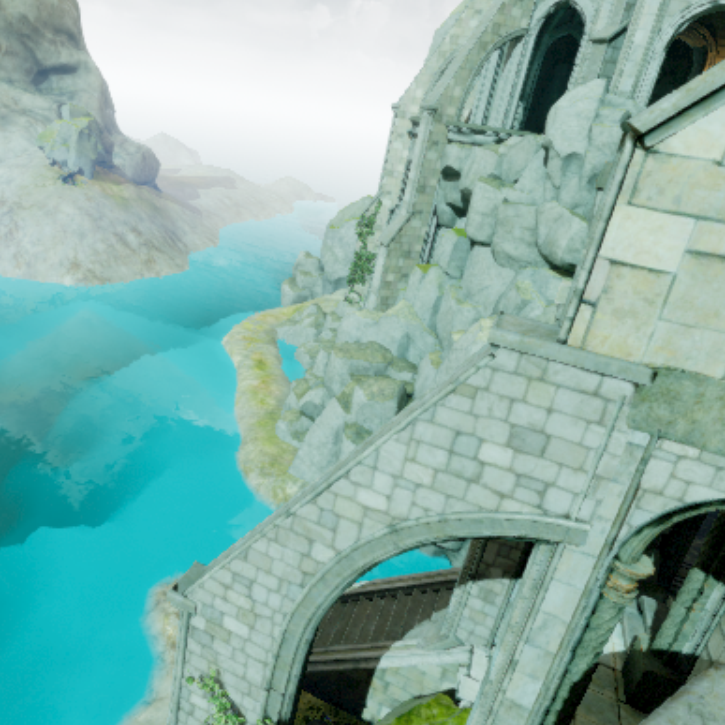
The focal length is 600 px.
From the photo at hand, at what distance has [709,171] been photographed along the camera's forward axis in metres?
6.11

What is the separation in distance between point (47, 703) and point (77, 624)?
7.93 feet

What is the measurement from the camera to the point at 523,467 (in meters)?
7.50

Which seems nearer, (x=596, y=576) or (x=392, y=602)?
(x=596, y=576)

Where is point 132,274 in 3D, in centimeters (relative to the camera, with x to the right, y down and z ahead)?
(-1899, -725, 4673)

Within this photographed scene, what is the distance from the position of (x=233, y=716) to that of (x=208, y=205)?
71550 millimetres

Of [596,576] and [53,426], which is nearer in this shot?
[596,576]

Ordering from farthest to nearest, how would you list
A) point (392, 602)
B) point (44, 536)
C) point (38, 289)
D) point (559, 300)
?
point (38, 289) → point (44, 536) → point (392, 602) → point (559, 300)

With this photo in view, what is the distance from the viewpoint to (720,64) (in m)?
5.75

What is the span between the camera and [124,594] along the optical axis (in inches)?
725

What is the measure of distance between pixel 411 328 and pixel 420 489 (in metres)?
21.5

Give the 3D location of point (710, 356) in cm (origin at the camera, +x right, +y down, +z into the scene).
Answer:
(340, -7, 661)

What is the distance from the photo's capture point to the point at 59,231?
44103 millimetres

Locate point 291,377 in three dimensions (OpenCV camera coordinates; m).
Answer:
(-4.54, 0.90, 36.68)

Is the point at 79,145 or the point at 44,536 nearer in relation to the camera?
the point at 44,536

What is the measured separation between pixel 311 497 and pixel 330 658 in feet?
25.7

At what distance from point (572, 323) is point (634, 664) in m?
9.21

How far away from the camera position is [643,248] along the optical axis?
645cm

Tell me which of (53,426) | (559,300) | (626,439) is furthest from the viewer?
(53,426)

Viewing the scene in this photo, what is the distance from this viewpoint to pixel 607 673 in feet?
43.6

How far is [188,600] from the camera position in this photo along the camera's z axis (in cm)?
989

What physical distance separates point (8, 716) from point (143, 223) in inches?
1739

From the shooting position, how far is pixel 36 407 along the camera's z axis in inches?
1372
